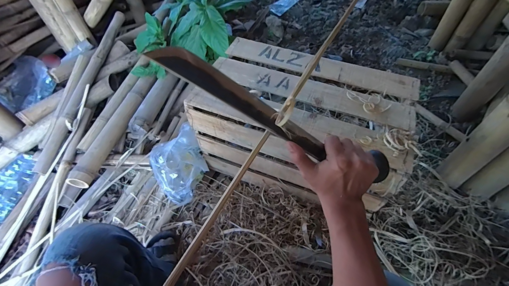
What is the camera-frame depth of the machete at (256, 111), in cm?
34.5
